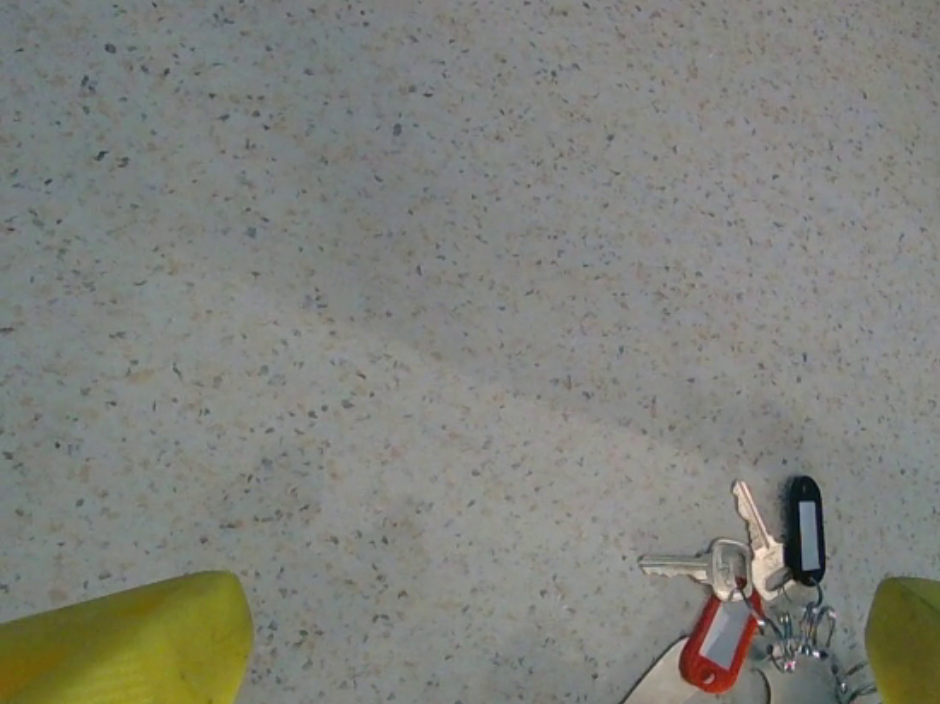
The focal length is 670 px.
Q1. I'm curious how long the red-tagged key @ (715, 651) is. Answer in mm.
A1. 38 mm

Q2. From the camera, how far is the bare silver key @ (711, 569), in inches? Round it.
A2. 11 in

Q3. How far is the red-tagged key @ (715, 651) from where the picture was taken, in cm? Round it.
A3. 27 cm

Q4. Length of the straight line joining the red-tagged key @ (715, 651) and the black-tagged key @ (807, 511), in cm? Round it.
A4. 8 cm

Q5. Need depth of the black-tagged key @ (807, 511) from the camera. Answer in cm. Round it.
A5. 30 cm

